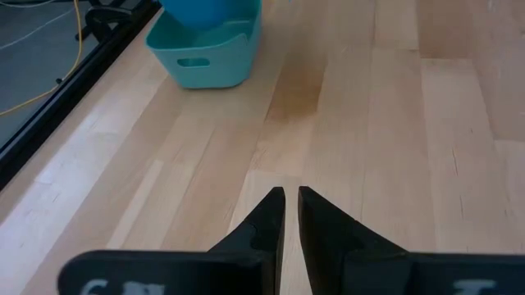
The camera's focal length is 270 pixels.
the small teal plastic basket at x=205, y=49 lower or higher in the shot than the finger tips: Higher
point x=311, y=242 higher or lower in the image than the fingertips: Lower
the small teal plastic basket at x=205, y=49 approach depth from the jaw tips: 15.4cm
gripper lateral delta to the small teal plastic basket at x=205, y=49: Left: 6.3cm
